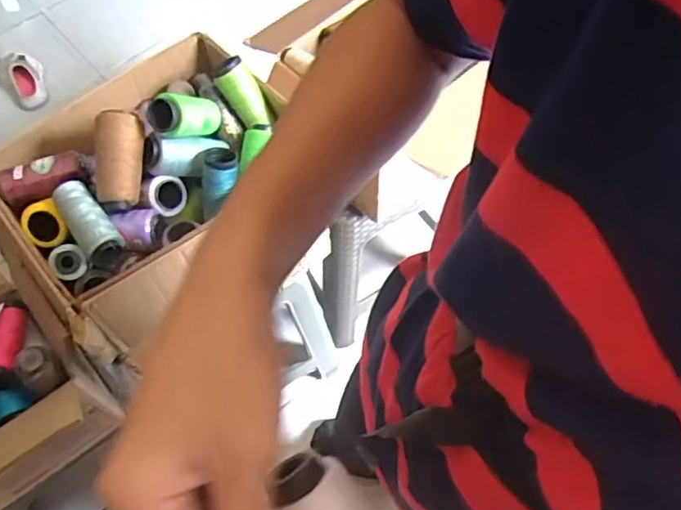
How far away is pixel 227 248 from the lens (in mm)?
233

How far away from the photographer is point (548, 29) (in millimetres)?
236

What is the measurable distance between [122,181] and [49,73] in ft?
4.261

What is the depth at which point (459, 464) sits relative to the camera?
1.228 ft

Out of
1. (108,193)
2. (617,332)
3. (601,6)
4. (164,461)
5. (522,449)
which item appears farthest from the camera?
(108,193)

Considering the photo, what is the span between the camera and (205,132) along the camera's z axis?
77.8 cm

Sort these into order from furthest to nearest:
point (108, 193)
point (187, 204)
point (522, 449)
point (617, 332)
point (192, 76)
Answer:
point (192, 76), point (187, 204), point (108, 193), point (522, 449), point (617, 332)

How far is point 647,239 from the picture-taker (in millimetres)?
221

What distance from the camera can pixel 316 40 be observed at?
0.949 metres

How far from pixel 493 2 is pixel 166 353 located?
0.675 ft

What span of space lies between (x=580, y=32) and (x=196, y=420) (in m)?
0.193

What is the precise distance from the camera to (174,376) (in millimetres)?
205

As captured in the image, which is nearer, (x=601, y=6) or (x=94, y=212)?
(x=601, y=6)

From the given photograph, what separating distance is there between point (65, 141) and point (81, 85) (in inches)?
45.25

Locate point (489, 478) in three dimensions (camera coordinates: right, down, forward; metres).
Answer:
(0.092, 0.140, 0.368)

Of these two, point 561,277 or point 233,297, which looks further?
point 561,277

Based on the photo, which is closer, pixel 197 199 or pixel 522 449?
pixel 522 449

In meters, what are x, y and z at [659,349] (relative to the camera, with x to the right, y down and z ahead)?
(0.121, 0.037, 0.233)

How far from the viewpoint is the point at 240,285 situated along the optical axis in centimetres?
21.9

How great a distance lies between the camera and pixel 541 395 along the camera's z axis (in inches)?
11.84

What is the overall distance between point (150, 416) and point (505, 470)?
26.9 centimetres

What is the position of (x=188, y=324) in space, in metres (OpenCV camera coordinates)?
(-0.055, 0.026, 0.212)

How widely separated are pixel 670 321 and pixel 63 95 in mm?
1886
